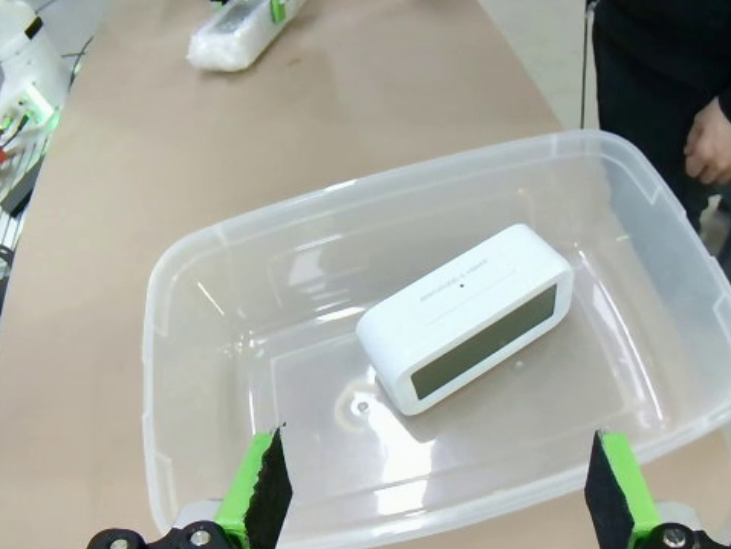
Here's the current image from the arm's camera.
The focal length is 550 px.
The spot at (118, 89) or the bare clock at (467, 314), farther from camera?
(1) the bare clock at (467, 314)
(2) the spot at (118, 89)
(2)
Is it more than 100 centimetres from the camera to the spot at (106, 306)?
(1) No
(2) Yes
(1)
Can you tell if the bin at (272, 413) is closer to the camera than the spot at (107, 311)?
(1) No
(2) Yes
(2)
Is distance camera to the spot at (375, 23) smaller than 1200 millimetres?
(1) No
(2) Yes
(2)
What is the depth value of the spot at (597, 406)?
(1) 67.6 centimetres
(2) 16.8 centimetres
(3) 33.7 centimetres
(3)
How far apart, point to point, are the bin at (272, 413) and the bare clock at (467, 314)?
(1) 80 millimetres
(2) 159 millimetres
(2)
